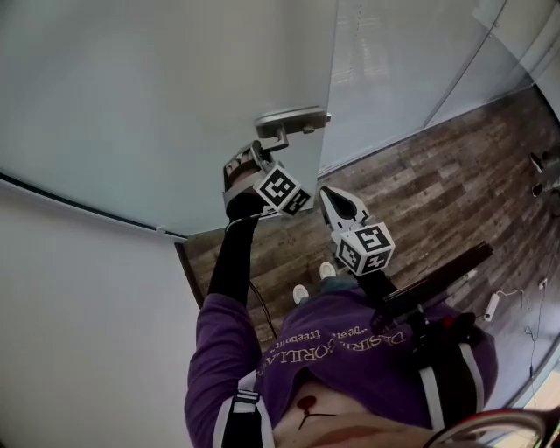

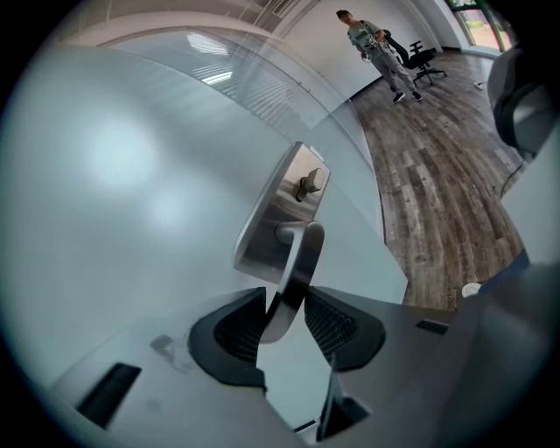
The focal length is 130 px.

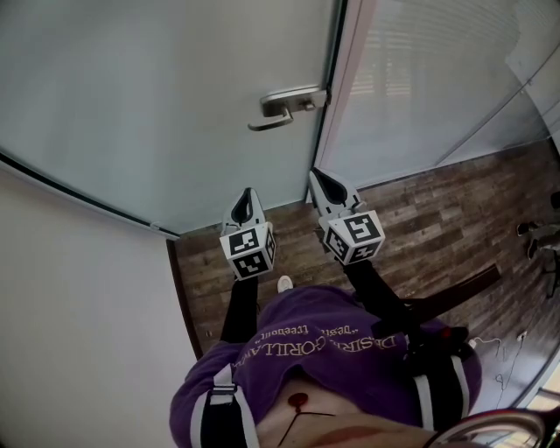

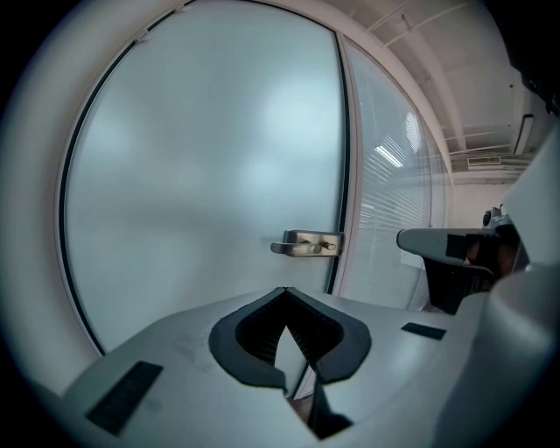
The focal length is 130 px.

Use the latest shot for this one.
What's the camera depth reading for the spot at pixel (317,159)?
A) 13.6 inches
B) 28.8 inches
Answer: A) 13.6 inches
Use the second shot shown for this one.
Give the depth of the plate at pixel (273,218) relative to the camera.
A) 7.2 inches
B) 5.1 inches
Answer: B) 5.1 inches
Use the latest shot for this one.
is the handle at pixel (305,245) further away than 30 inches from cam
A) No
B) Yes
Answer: A) No
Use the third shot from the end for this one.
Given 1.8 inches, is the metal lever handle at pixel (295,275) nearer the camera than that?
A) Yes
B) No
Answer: B) No
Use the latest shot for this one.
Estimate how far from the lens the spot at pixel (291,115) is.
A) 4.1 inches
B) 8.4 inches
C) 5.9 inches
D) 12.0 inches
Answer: D) 12.0 inches
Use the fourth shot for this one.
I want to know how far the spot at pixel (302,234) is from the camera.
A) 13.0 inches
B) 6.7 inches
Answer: A) 13.0 inches
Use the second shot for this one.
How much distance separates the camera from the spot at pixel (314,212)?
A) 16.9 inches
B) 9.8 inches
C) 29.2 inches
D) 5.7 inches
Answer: D) 5.7 inches
